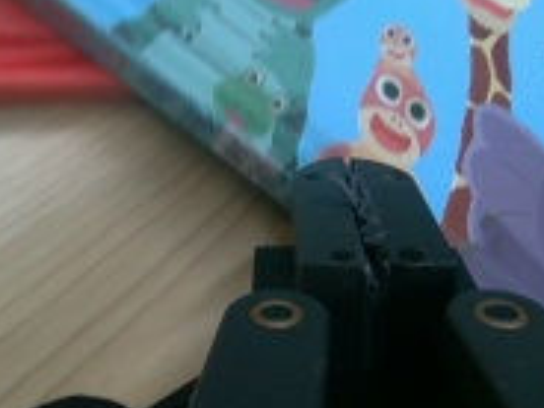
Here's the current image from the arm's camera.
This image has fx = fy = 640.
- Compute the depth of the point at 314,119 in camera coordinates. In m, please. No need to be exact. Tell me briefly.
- The camera sees the point at 314,119 at a depth of 0.10m.
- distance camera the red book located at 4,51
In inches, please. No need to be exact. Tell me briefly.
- From where the picture was taken, the red book located at 4,51 is about 4in away.
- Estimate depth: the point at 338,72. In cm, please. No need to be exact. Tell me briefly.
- From the lens, the point at 338,72 is about 11cm away.
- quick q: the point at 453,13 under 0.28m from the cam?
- yes
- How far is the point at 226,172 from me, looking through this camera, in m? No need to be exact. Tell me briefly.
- Measured from the camera, the point at 226,172 is 0.12m away.
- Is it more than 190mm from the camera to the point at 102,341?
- no
